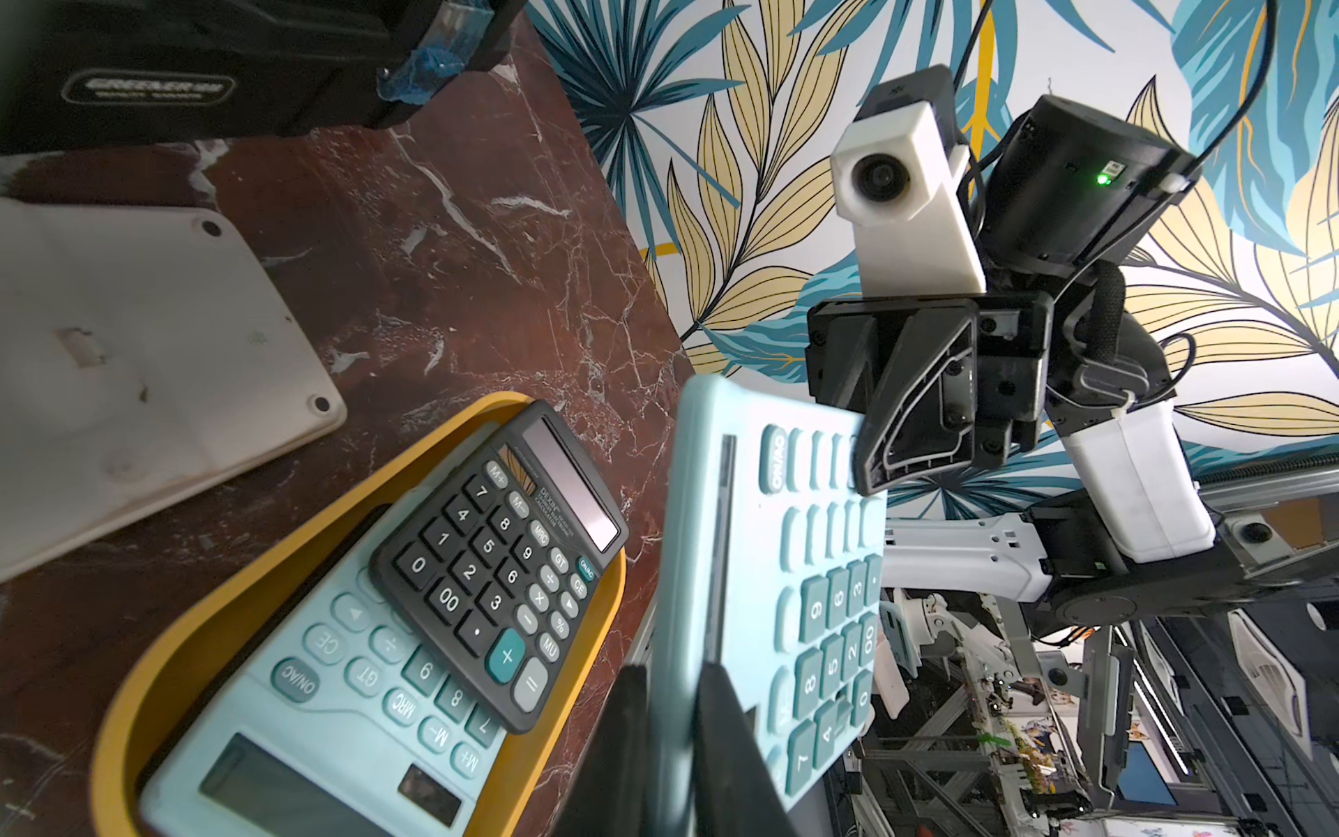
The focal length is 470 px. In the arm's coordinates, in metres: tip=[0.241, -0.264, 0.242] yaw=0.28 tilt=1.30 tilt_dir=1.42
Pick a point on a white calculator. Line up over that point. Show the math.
White calculator: pixel (319, 698)
Where the gripper would land: (285, 717)
Offset right in the image ~ 0.010 m
Offset up in the image ~ 0.006 m
Image right, in the arm's axes = (cos(yaw), sin(yaw)) = (cos(0.28), sin(0.28)) = (0.961, 0.276)
Image up, in the arm's axes = (-sin(yaw), cos(yaw)) = (-0.276, 0.961)
Move = offset right * image right + offset up * image up = 0.010 * (0.961, 0.276) + 0.006 * (-0.276, 0.961) = (0.008, 0.009) m
Goal = tip + move = (0.241, -0.264) + (0.008, 0.009) = (0.249, -0.255) m
Length of the move = sqrt(0.008**2 + 0.009**2) = 0.012 m
Lined up already (within 0.02 m)? 0.012 < 0.02, so yes
